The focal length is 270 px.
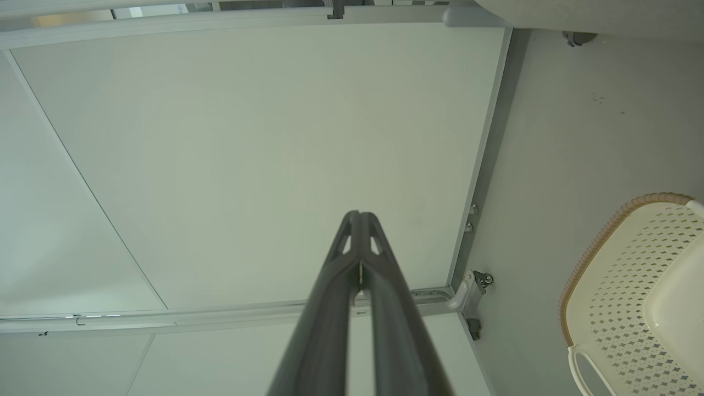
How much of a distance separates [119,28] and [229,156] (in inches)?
14.23

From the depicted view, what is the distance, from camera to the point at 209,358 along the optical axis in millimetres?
891

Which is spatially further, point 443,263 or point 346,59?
point 443,263

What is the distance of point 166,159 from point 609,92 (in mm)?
1015

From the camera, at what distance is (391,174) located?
818 millimetres

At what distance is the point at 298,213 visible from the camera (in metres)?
0.87

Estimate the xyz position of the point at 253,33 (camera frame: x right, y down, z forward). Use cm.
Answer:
(-22.0, -37.3, 60.4)

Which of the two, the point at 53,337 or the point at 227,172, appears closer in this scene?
the point at 227,172

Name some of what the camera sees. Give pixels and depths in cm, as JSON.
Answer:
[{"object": "basket", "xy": [638, 291], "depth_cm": 39.3}]

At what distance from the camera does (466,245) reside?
1065 mm

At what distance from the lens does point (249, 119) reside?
70.2cm

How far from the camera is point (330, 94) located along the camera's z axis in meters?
0.69

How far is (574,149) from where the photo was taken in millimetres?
548

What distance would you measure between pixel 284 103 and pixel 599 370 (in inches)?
31.29

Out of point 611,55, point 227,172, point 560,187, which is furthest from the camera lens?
point 227,172

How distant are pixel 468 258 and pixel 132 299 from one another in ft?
4.30

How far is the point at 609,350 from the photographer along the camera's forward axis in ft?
1.28

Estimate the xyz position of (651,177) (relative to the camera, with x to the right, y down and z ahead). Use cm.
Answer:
(48.0, -3.2, 40.6)
